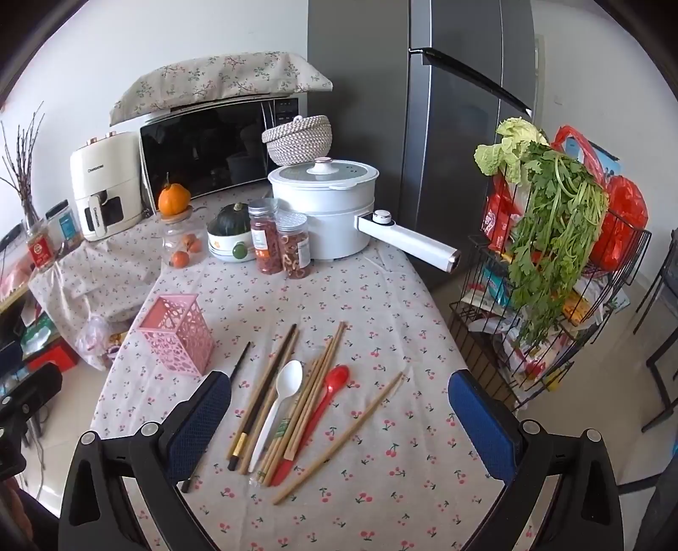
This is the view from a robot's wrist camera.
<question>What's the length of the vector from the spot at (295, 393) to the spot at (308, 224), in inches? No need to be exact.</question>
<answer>approx 12 inches</answer>
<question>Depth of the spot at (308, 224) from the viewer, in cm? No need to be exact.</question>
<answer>Around 48 centimeters.</answer>
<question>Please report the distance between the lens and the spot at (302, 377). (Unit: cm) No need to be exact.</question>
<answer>Maybe 32 centimeters.</answer>
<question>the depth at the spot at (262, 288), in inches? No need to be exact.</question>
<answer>19 inches, roughly.</answer>
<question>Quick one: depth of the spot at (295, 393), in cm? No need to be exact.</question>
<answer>It's about 32 centimeters away.</answer>
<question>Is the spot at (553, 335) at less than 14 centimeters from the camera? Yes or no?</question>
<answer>no</answer>
